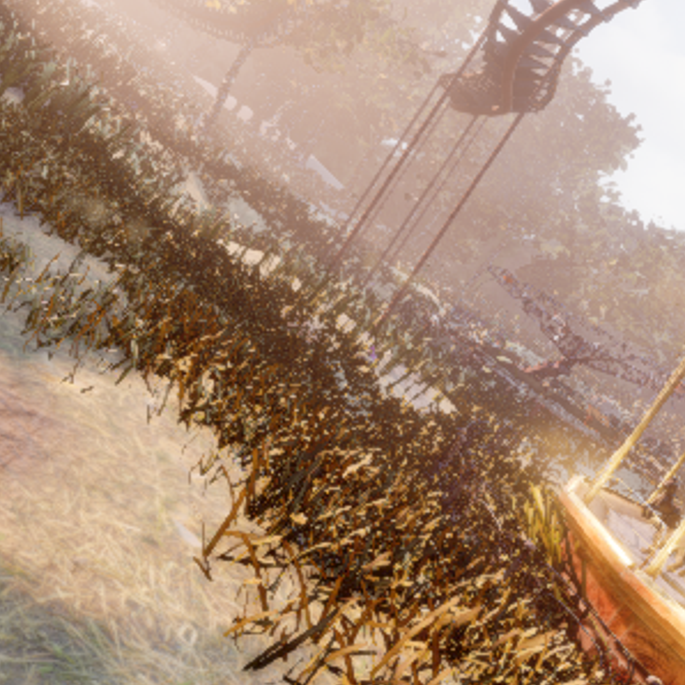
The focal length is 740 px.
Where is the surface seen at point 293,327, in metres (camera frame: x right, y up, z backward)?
(-1.00, 0.36, -13.92)

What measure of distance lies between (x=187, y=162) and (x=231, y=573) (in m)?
24.3

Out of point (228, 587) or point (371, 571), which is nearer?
point (228, 587)

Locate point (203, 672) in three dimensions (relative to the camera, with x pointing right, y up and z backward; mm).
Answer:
(-634, -1417, -3396)

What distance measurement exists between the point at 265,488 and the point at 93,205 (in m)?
6.27

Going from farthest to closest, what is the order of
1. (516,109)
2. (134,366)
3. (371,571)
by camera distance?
(516,109) → (134,366) → (371,571)

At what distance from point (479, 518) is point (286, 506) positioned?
9.21 meters

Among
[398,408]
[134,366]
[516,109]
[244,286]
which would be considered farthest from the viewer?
[516,109]

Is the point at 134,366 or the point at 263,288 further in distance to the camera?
the point at 263,288

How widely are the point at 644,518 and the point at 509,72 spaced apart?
12.3 metres

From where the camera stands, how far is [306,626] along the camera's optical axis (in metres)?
4.26

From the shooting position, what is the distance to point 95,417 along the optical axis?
4.73 meters

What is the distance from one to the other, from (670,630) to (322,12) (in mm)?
31831

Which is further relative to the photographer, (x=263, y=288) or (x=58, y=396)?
(x=263, y=288)

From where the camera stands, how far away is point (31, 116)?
1140 cm

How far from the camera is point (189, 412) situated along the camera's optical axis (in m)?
5.42

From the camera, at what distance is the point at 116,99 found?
29.4 m

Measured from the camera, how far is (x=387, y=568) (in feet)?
16.7

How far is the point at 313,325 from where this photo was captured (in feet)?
48.5

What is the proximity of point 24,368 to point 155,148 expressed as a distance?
69.5 ft

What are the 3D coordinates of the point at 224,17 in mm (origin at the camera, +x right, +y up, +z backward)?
(-7460, 20361, -43054)

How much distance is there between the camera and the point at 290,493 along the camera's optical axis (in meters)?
5.18

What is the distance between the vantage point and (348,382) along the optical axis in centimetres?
1436
